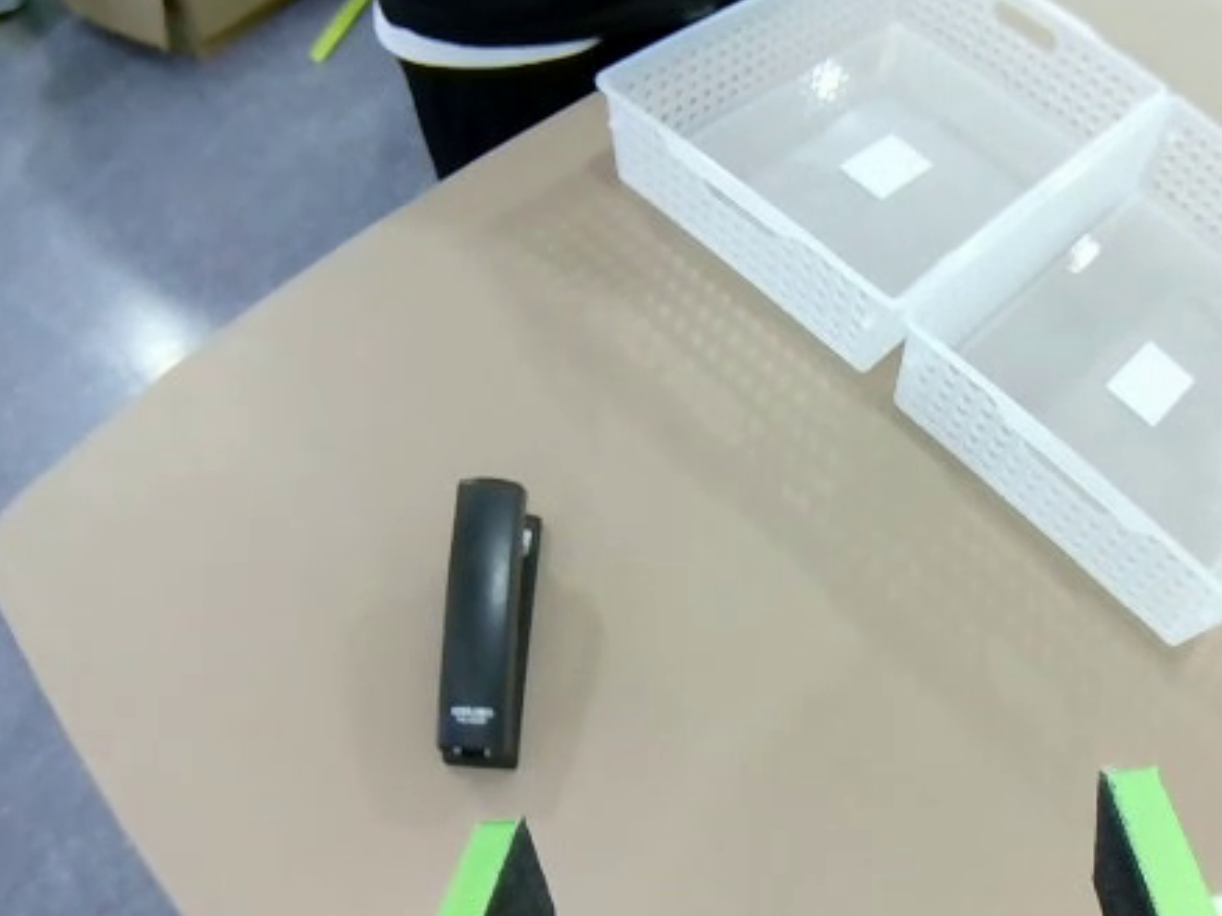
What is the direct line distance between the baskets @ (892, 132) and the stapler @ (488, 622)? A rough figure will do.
About 0.41 m, straight-line.
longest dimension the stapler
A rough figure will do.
0.12 m end to end.
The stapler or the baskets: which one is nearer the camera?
It looks like the stapler is nearer.
